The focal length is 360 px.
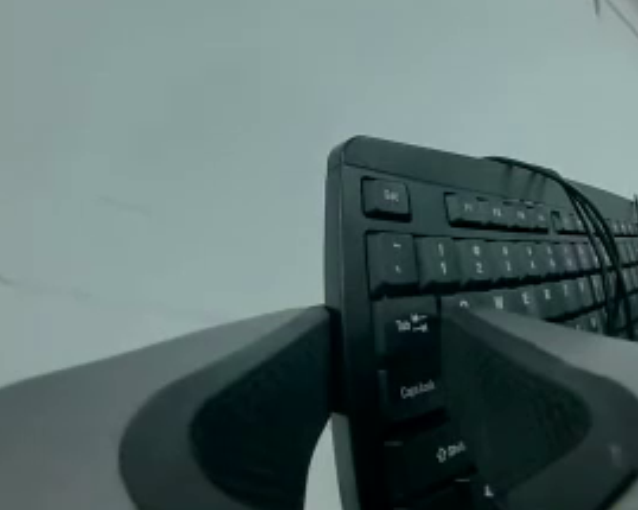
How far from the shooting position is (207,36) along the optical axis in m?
0.401

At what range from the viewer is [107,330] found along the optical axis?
0.410m

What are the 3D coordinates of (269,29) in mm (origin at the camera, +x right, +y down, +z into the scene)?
(-81, -299, 428)

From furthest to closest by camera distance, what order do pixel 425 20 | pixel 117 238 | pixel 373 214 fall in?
pixel 425 20 → pixel 117 238 → pixel 373 214

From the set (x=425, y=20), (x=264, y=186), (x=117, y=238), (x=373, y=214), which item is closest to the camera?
(x=373, y=214)

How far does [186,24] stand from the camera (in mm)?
390

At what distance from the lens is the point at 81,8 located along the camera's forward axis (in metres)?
0.341

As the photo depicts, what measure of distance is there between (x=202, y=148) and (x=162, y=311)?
195 millimetres

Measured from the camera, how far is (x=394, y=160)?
124 mm

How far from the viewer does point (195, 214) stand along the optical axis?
1.410 ft

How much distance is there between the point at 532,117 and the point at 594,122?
319 millimetres

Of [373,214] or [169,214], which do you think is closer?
[373,214]

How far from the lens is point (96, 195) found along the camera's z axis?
1.272 feet

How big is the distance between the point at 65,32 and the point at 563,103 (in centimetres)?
99.4

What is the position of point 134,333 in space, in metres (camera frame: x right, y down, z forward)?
(-0.209, 0.097, 0.421)

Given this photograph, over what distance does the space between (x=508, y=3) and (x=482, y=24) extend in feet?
0.478

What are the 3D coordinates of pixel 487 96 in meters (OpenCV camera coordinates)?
(0.324, -0.294, 0.589)

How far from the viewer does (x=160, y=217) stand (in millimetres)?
416

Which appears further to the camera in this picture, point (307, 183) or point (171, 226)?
point (307, 183)

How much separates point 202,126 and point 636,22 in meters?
1.763

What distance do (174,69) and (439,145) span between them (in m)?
0.419

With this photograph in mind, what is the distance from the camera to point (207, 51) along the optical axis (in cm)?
40.5

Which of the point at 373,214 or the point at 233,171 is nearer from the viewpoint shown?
the point at 373,214
